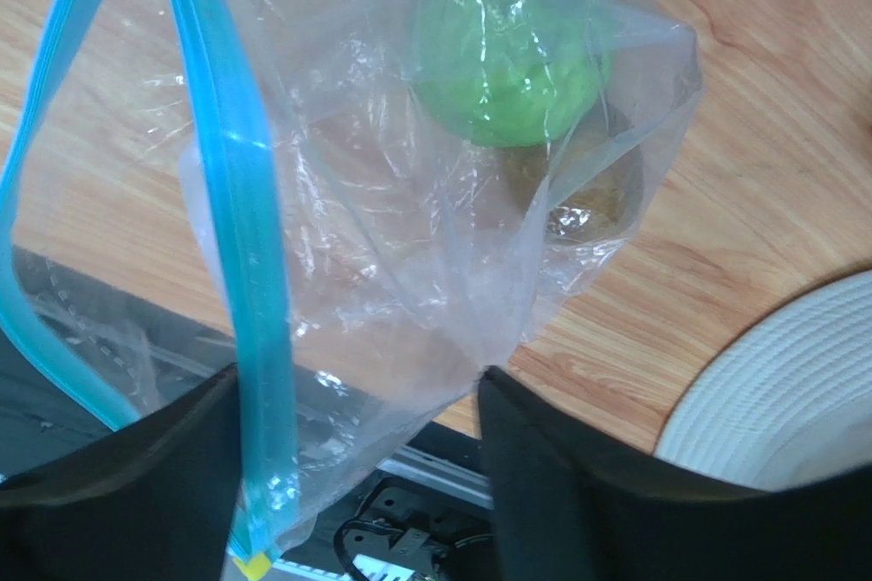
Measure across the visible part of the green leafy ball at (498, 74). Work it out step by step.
True span ~ 8.6 cm
Edge pixels: (410, 74), (607, 74)
Span in pixels = 607 - 410 = 197 px
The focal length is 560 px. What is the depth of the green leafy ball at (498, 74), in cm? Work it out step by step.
Distance = focal length * true span / span in pixels = 560 * 8.6 / 197 = 24.4 cm
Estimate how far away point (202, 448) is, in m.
0.106
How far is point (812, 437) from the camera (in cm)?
31.6
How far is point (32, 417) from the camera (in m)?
0.325
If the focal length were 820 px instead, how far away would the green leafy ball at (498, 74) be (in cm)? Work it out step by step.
Distance = focal length * true span / span in pixels = 820 * 8.6 / 197 = 35.8 cm
